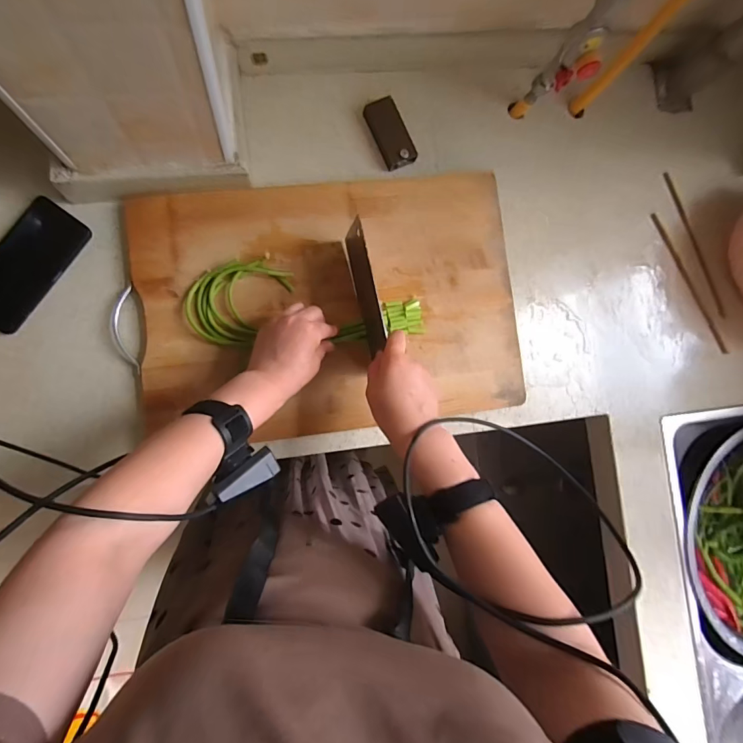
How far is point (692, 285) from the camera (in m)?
0.616
